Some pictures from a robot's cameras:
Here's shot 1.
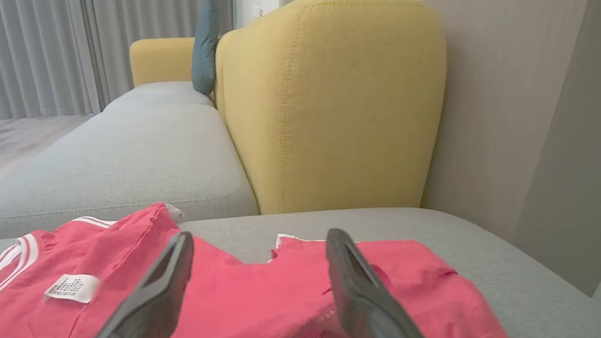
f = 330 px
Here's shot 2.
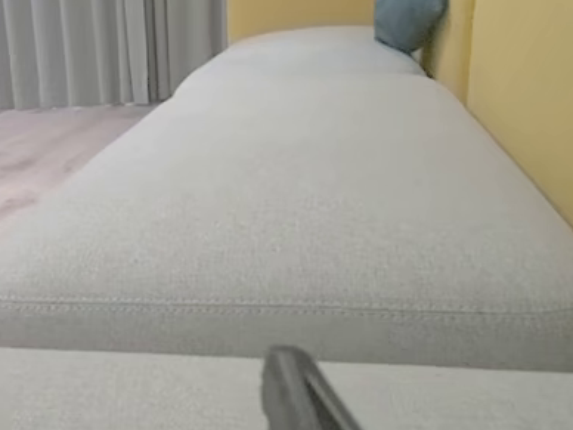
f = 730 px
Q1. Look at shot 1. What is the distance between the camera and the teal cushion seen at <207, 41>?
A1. 173.7 cm

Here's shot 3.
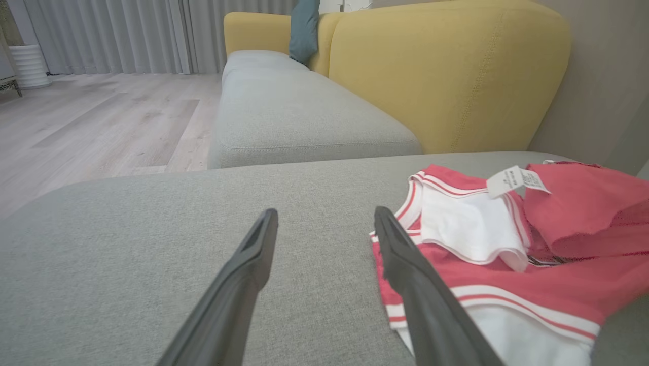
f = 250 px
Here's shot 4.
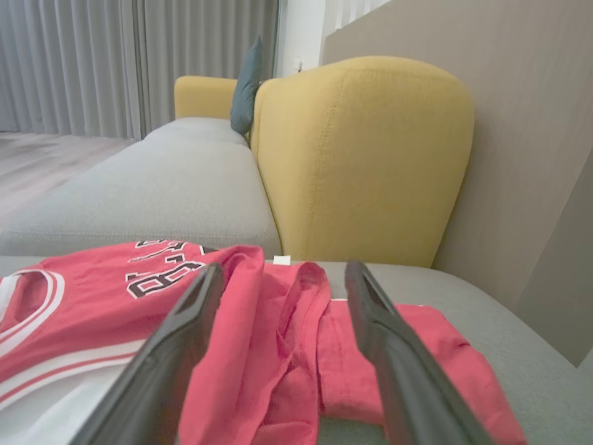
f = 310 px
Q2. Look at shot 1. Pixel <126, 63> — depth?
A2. 330.5 cm

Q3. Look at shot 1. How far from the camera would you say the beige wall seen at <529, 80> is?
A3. 49.9 cm

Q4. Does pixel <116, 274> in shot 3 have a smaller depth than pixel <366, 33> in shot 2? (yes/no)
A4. yes

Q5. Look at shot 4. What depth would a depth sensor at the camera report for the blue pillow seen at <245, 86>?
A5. 171.7 cm

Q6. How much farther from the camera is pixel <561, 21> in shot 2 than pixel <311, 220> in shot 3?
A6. 63.1 cm

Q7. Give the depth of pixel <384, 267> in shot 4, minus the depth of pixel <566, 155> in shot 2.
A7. -31.0 cm

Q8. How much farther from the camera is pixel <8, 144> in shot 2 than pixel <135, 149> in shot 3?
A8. 172.3 cm

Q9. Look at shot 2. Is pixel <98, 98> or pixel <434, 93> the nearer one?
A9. pixel <434, 93>

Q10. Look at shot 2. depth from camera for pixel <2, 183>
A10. 229.6 cm

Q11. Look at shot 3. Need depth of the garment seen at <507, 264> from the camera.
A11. 22.4 cm

